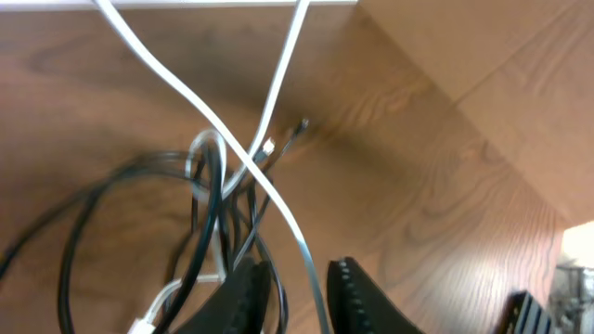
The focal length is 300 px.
> How far is point (335,148) from where the picture was taken? Answer in a sentence.
The distance from the camera to point (335,148) is 50.3 cm.
> Can you estimate how far point (283,248) is from point (335,148)? Answer in a sentence.
The distance from point (335,148) to point (283,248) is 20.3 cm.
> Which is closest to the camera between point (153,317) and point (380,294)? Answer in a sentence.
Looking at point (153,317) and point (380,294), what sits nearer the lens is point (380,294).
> point (283,248) further from lens than point (460,15)
(Y/N)
N.
> Looking at this photo, what's the depth of point (58,274)? Answer in a sentence.
The camera sees point (58,274) at a depth of 26.0 cm.
> If I'm looking through this camera, how far away is point (501,55)? Answer in a sentence.
Point (501,55) is at a depth of 69.2 cm.
> Please give distance of point (153,317) from point (460,15). Answer in a sentence.
Point (153,317) and point (460,15) sit about 84.9 cm from each other.
